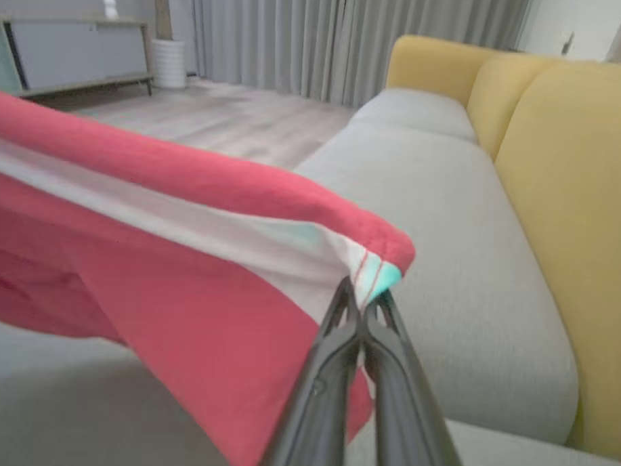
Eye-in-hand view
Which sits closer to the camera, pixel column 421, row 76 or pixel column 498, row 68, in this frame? pixel column 498, row 68
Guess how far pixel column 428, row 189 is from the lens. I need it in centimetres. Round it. 72
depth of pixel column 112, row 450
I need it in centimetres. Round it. 23
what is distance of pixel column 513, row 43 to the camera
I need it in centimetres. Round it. 269
